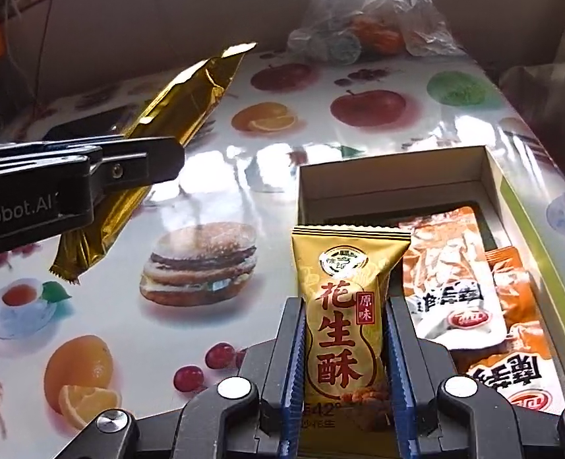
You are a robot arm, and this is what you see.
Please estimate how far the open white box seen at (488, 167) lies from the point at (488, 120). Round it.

Roughly 4 in.

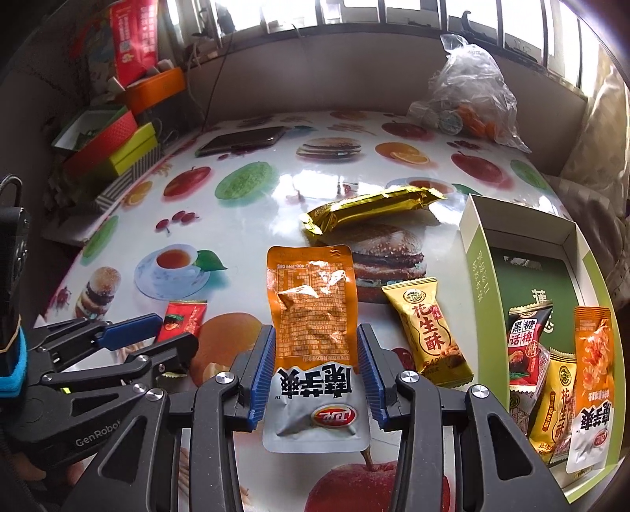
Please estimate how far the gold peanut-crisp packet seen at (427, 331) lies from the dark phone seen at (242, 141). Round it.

Roughly 16 in.

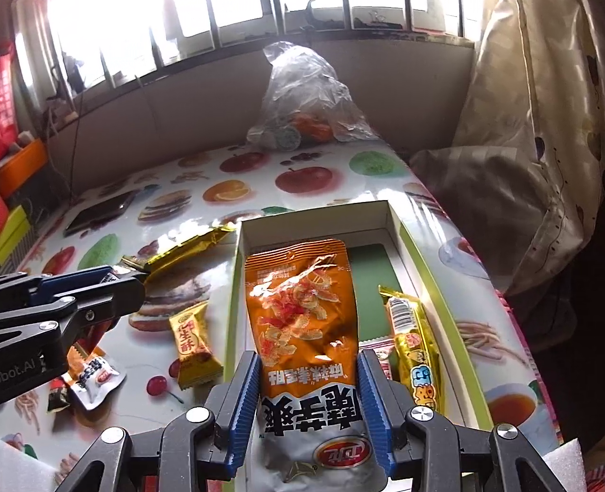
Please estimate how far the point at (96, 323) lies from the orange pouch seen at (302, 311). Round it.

Roughly 4 in.

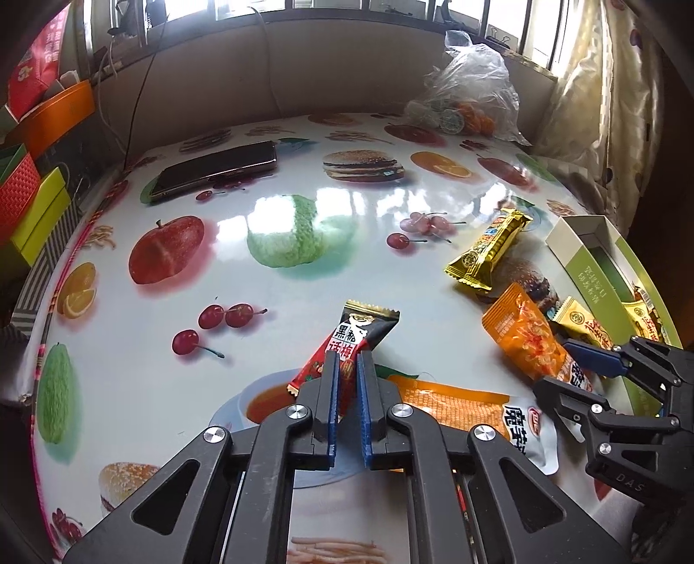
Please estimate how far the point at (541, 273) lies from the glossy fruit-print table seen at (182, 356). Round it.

Roughly 12 in.

